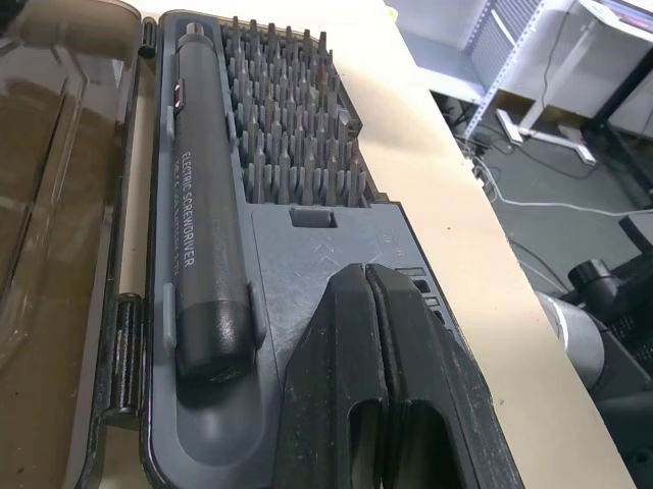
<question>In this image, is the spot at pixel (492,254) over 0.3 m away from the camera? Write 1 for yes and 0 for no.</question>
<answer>0</answer>
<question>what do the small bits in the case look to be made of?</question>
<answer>They look like dark metal.</answer>
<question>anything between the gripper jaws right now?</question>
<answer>Nothing, the jaws are closed.</answer>
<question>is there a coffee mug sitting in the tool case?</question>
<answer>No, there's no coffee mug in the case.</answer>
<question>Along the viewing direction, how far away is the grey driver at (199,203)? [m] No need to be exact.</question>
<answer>0.10</answer>
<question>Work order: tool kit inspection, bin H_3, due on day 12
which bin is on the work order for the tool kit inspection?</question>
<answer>The work order lists bin H_3.</answer>
